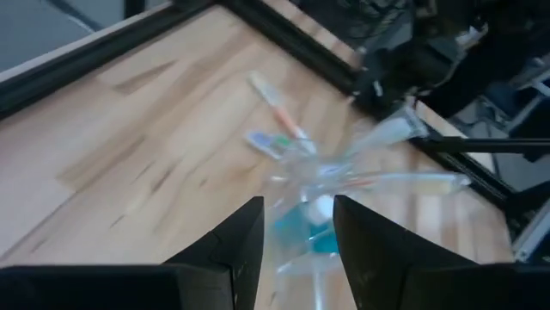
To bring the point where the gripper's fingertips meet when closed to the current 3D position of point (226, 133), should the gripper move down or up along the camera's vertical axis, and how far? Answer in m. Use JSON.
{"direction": "up", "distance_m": 0.050}

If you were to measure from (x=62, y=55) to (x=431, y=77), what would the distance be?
50.7 centimetres

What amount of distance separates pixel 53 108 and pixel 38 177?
7.9 cm

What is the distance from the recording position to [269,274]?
292mm

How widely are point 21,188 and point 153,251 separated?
122 millimetres

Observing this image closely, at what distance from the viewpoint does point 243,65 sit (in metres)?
0.451

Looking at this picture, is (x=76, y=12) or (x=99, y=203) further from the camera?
(x=76, y=12)

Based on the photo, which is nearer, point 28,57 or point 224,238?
point 224,238

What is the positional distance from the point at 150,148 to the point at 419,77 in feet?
1.405

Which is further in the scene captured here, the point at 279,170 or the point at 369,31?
the point at 369,31

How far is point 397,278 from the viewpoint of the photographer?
62mm

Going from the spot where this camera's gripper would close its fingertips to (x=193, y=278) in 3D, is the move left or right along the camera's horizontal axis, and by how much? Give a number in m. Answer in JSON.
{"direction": "left", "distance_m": 0.021}

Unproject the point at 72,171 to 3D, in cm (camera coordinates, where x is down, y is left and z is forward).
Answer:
(1.3, 19.1, 25.8)

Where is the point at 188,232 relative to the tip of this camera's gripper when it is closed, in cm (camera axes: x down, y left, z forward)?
(5.6, 9.8, 16.8)

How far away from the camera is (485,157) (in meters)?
0.666

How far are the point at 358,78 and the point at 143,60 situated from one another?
386mm

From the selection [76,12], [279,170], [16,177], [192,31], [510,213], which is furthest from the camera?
[76,12]

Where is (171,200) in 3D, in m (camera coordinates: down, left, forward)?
(0.044, 0.109, 0.287)

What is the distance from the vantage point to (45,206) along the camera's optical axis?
235 millimetres

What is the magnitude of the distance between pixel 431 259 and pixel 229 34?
0.494m

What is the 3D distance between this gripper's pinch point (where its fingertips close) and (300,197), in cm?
25.4

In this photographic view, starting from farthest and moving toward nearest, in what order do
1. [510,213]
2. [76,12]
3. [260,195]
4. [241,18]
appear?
[76,12], [510,213], [241,18], [260,195]

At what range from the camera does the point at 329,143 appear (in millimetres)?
448

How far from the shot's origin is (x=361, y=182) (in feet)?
1.409

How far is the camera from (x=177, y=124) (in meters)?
0.338

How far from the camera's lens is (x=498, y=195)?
0.580 m

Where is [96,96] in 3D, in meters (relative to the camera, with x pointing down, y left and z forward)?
(-0.068, 0.202, 0.309)
